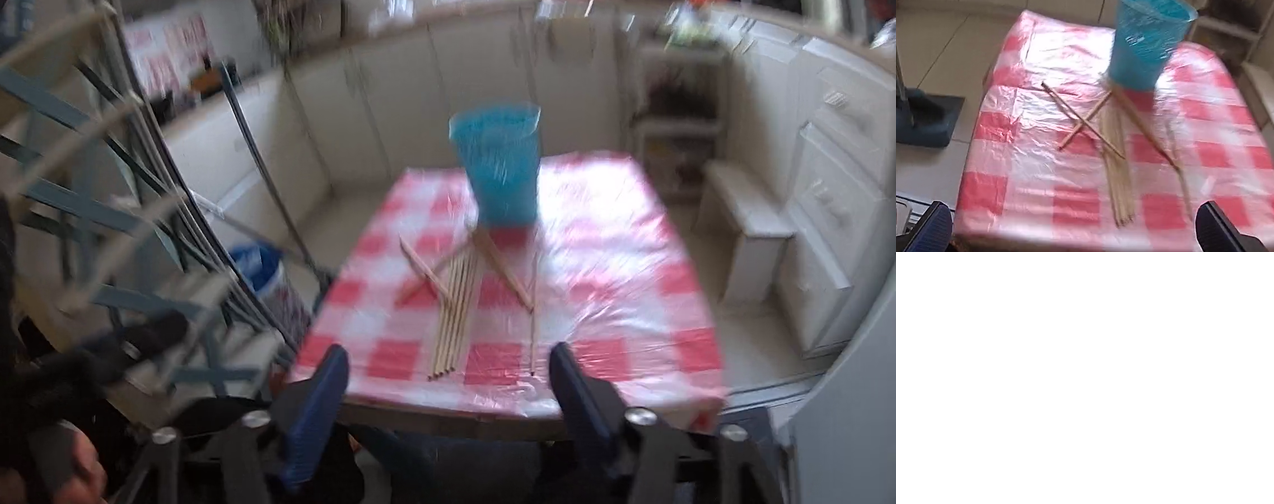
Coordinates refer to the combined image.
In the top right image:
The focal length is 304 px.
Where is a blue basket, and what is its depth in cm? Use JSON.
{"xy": [1148, 34], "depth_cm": 45.2}
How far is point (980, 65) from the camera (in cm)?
119.6
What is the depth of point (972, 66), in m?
1.18
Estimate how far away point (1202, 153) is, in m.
0.45
